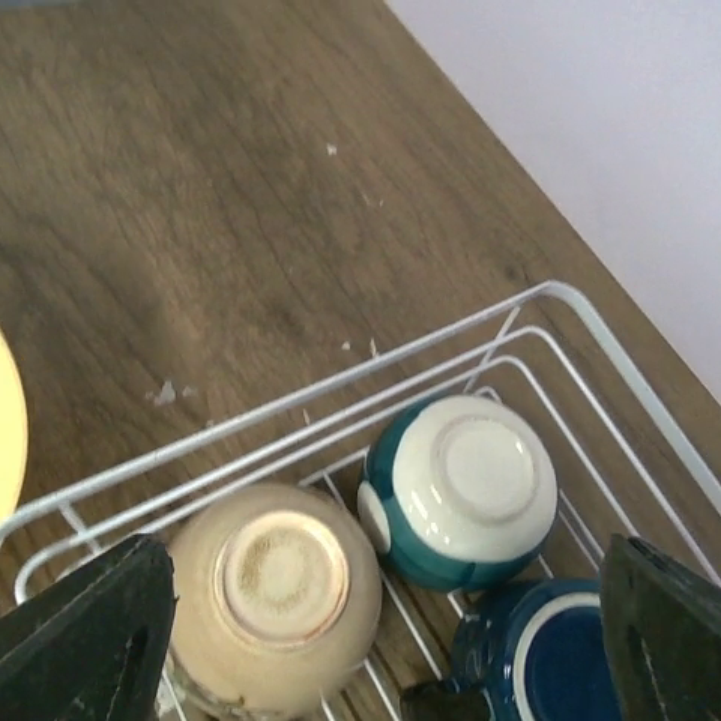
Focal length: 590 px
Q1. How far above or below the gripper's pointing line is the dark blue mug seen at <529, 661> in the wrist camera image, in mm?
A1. 146mm down.

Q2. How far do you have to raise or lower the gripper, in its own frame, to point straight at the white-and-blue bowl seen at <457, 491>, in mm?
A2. 113mm down.

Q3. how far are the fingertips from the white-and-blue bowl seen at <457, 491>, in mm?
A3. About 206mm.

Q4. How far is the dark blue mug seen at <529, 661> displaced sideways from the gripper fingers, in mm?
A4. 60mm right.

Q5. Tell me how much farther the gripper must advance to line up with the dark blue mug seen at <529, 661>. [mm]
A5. About 96mm.

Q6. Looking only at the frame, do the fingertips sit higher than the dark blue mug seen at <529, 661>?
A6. Yes.

